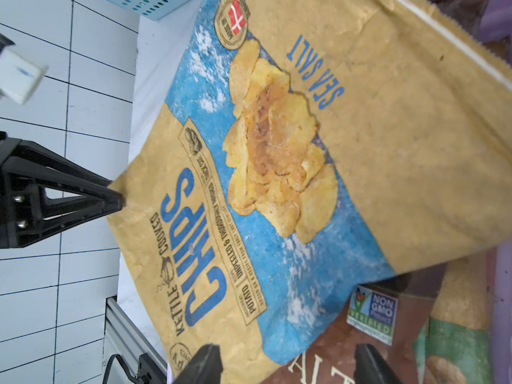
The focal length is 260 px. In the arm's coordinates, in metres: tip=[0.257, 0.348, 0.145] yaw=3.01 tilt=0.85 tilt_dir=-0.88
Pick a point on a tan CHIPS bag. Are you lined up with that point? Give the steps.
Tan CHIPS bag: pixel (373, 152)
Spot straight below the gripper: (344, 326)
Gap right in the picture: about 0.022 m
Gap up in the picture: about 0.073 m
Picture right, in the arm's axes = (cos(yaw), sin(yaw)) = (cos(3.01), sin(3.01)) = (-0.991, 0.131)
Picture up, in the arm's axes = (-sin(yaw), cos(yaw)) = (-0.131, -0.991)
Move = gap right * picture right + gap up * picture up = 0.022 * (-0.991, 0.131) + 0.073 * (-0.131, -0.991) = (-0.031, -0.069) m
Target = tip + move = (0.257, 0.348) + (-0.031, -0.069) = (0.226, 0.279) m
Length of the move = sqrt((-0.031)^2 + (-0.069)^2) = 0.076 m
Lined up (within 0.02 m)? 0.076 >= 0.02, so no
